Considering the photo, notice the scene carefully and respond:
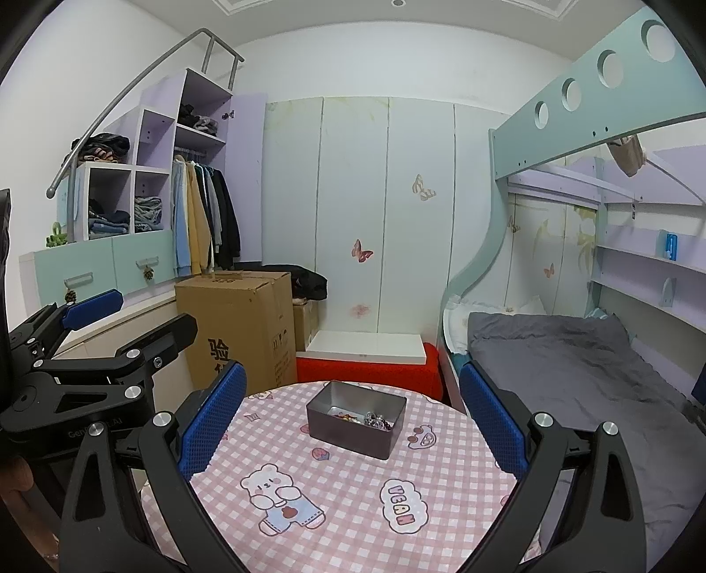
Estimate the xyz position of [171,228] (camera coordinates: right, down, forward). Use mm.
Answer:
(-848, -276, 1063)

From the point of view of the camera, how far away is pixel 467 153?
4.384ft

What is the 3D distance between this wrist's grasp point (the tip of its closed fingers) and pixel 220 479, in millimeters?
346

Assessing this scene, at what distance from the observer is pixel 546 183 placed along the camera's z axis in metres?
1.248

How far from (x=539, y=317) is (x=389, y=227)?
0.981 metres

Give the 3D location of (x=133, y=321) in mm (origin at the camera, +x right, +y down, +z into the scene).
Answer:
(-812, 129, 772)

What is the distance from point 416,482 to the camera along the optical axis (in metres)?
0.308

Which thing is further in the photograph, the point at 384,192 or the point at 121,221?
the point at 384,192

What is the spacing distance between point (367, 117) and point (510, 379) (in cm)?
151.8

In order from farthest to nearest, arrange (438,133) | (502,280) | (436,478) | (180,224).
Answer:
(502,280) > (438,133) > (180,224) > (436,478)

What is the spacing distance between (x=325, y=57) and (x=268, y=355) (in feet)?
5.826

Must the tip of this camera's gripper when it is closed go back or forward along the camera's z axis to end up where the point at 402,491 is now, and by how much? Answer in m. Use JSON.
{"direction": "forward", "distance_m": 0.164}

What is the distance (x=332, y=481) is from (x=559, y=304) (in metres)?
1.784

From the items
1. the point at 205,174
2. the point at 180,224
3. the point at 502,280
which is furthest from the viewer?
the point at 502,280

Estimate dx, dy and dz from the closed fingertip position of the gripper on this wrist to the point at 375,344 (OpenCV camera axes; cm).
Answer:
(12.9, 28.2, 134.7)

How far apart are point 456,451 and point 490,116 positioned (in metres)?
1.714

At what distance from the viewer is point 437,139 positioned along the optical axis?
4.412 ft

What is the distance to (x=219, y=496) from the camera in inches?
10.15

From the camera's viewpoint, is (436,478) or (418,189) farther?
(418,189)

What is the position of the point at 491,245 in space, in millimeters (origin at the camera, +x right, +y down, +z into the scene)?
(798, -239, 1409)

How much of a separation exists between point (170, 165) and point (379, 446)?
4.508 feet

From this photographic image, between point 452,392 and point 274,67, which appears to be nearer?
point 452,392

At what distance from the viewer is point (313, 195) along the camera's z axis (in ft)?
4.970

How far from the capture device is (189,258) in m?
1.119

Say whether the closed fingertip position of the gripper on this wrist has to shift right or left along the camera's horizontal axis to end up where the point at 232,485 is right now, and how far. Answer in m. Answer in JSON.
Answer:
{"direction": "left", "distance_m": 0.170}

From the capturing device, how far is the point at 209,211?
49.09 inches

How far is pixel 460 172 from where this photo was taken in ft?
4.489
